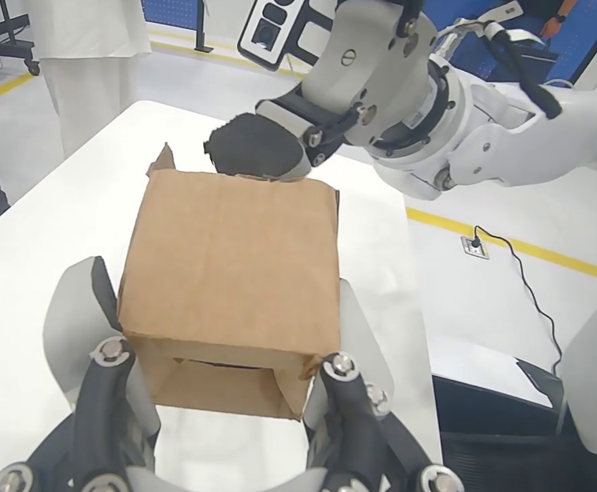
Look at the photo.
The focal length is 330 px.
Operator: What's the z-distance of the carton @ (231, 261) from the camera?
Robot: I'd estimate 10.9cm.
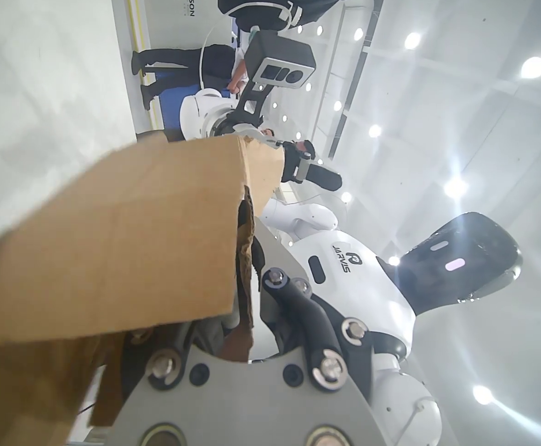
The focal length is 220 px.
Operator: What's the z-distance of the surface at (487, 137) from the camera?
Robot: I'd estimate 314.0cm.
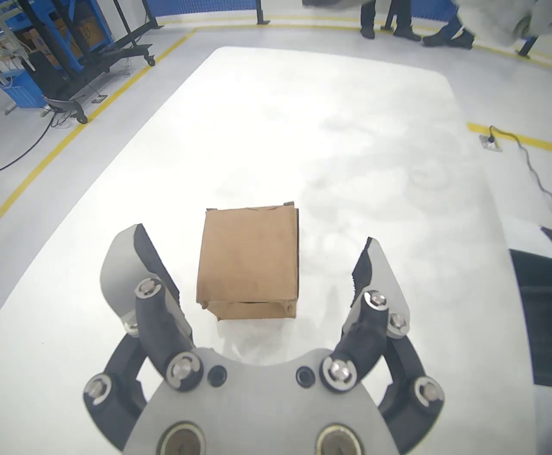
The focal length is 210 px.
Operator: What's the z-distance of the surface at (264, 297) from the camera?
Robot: I'd estimate 13.5cm.
